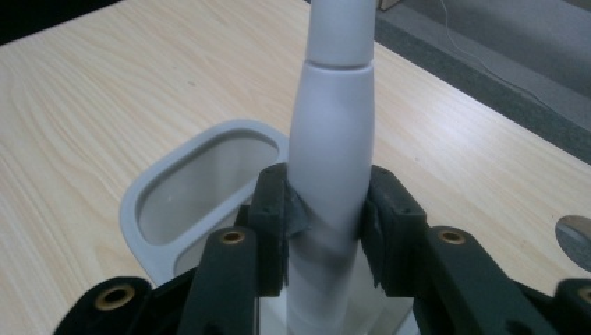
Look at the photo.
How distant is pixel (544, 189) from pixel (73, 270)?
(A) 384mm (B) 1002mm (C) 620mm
A
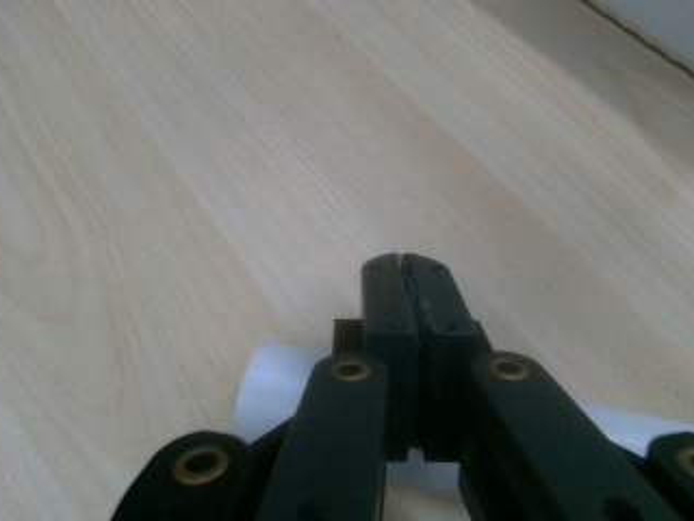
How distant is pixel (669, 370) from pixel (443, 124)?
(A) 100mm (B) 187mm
A
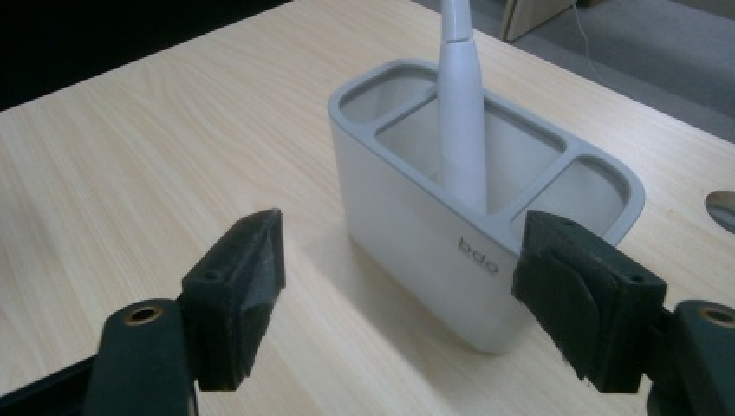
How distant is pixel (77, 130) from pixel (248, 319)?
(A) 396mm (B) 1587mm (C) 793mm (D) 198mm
A
